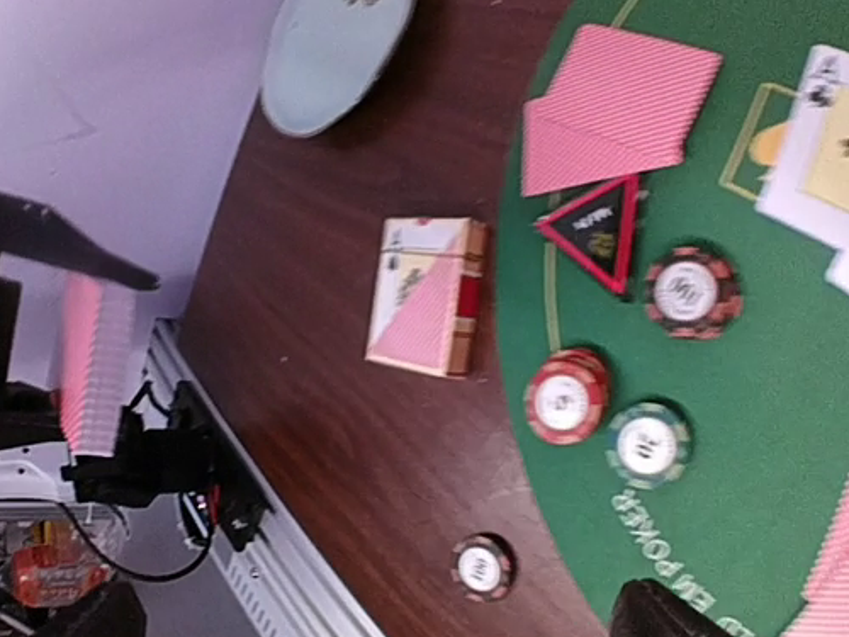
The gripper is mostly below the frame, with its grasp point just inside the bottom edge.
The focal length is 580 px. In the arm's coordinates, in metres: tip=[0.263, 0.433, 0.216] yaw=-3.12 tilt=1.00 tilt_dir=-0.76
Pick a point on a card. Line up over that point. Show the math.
Card: at (832, 169)
Where the gripper would land: (704, 498)
Error right in the image: about 0.082 m
Error up in the image: about 0.132 m
Image right, in the arm's axes = (cos(yaw), sin(yaw)) = (cos(-3.12), sin(-3.12)) = (-1.000, -0.022)
Image up, in the arm's axes = (-sin(yaw), cos(yaw)) = (0.022, -1.000)
Move = error right * image right + error up * image up = 0.082 * (-1.000, -0.022) + 0.132 * (0.022, -1.000) = (-0.079, -0.134) m
New position = tip + move = (0.263, 0.433) + (-0.079, -0.134) = (0.184, 0.299) m
Distance to move = sqrt((-0.079)^2 + (-0.134)^2) = 0.156 m
Already lined up (within 0.02 m)? 0.156 >= 0.02, so no
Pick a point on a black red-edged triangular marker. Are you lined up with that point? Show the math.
Black red-edged triangular marker: at (591, 228)
Where the gripper would land: (704, 498)
Error right in the image: about -0.039 m
Error up in the image: about 0.132 m
Image right, in the arm's axes = (cos(yaw), sin(yaw)) = (cos(-3.12), sin(-3.12)) = (-1.000, -0.022)
Image up, in the arm's axes = (-sin(yaw), cos(yaw)) = (0.022, -1.000)
Move = error right * image right + error up * image up = -0.039 * (-1.000, -0.022) + 0.132 * (0.022, -1.000) = (0.042, -0.131) m
New position = tip + move = (0.263, 0.433) + (0.042, -0.131) = (0.305, 0.302) m
Distance to move = sqrt(0.042^2 + (-0.131)^2) = 0.138 m
Lined up (within 0.02 m)? 0.138 >= 0.02, so no
